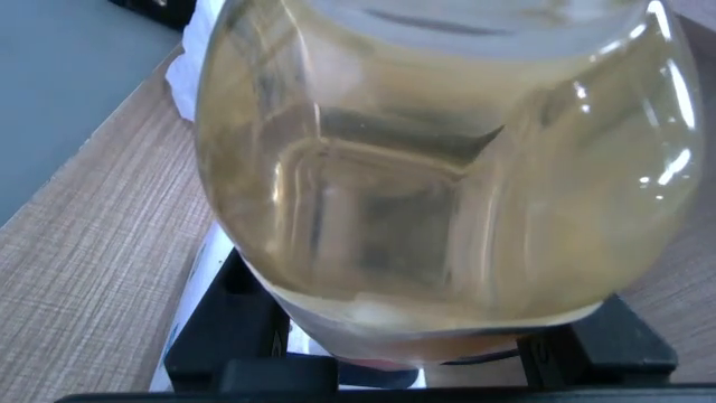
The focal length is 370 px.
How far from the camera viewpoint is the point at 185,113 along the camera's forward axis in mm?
332

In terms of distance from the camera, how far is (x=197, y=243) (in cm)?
27.9

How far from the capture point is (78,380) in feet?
0.641

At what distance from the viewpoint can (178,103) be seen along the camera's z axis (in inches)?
13.20
